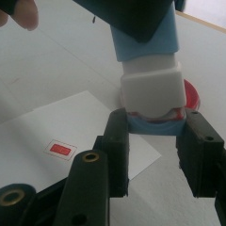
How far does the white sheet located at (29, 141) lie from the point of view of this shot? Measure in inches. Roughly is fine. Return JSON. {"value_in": 7}
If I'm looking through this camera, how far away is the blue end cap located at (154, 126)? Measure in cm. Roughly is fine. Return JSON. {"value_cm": 8}
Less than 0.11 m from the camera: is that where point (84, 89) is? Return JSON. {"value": false}
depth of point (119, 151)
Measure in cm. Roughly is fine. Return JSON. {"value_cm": 7}
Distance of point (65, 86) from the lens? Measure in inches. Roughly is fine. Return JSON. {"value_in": 9}
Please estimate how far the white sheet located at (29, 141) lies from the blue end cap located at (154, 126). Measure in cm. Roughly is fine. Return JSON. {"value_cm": 12}
